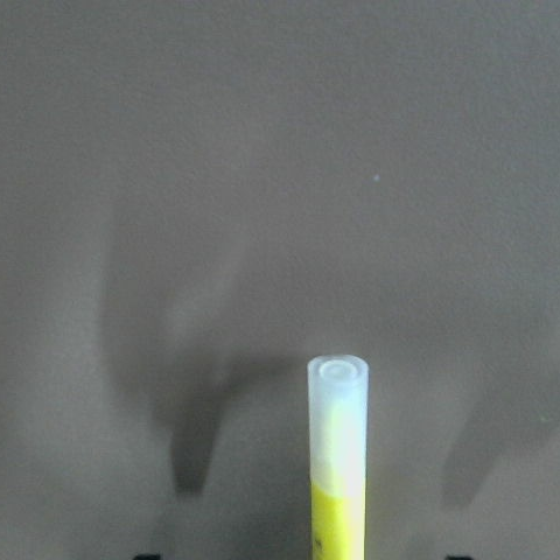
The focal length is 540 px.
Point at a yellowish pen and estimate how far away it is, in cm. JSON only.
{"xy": [338, 378], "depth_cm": 13.8}
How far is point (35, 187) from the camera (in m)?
0.13
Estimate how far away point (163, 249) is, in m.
0.14
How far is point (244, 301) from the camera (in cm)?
14.0
